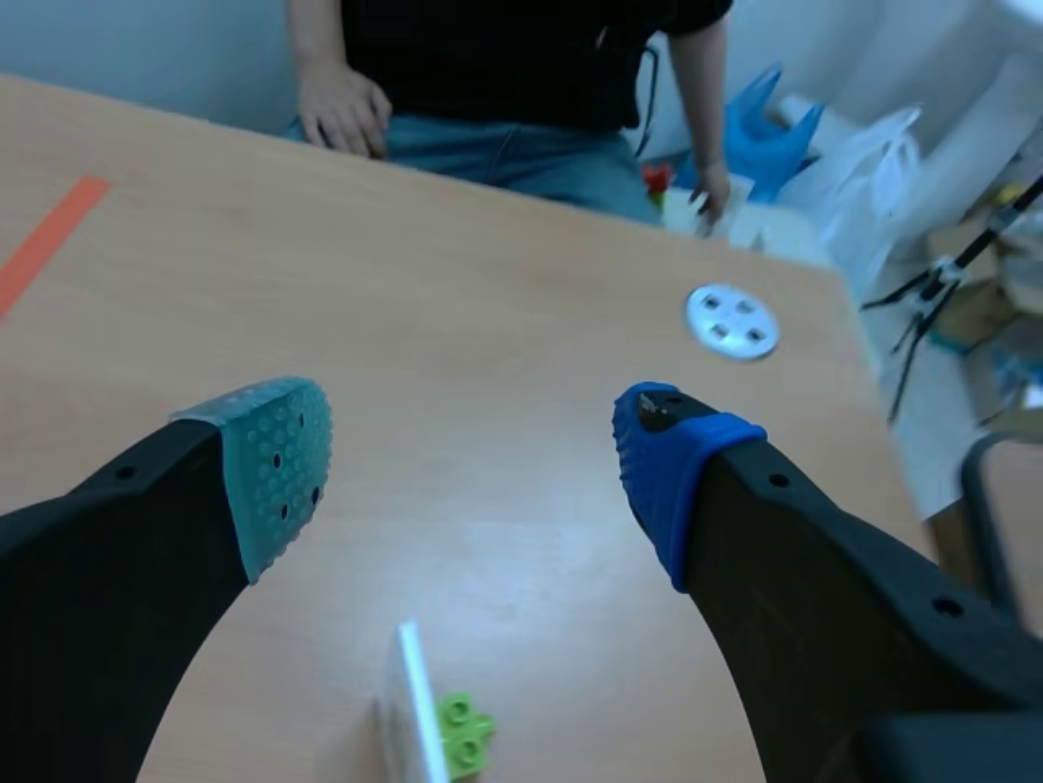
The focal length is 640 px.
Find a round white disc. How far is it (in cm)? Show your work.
Location: (734, 320)
Endpoints: (687, 303), (776, 342)
Apparent size = sqrt((776 - 687)**2 + (342 - 303)**2) = 97 px
True size ~ 7.9 cm
Distance from the camera = focal length * true size / apparent size = 640 * 7.9 / 97 = 52.1 cm
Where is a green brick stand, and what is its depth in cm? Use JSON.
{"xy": [462, 731], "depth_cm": 27.6}
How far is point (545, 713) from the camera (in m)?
0.30
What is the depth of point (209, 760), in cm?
26.3
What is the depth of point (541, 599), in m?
0.34
